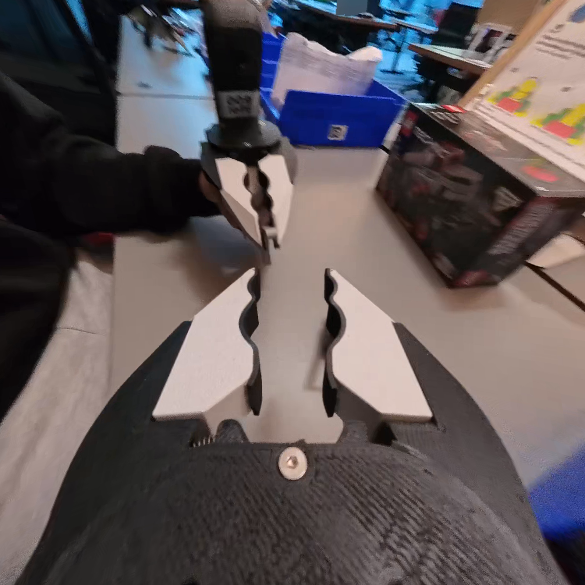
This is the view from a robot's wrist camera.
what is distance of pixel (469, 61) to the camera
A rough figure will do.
145 cm.
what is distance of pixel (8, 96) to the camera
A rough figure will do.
25 cm.
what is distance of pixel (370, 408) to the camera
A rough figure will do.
6 cm.
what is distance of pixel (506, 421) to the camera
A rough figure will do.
24 cm.
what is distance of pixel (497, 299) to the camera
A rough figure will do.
34 cm.
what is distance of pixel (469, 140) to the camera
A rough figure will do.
30 cm.
